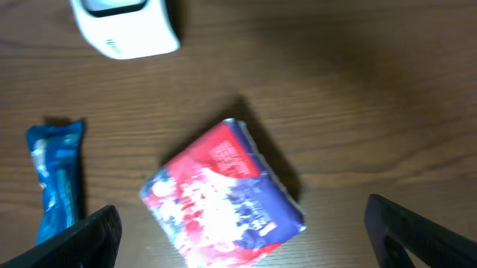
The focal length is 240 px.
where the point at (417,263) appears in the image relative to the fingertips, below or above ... below
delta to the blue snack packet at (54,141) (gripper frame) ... 0.212 metres left, 0.053 metres down, 0.175 metres forward
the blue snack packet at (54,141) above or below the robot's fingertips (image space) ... above
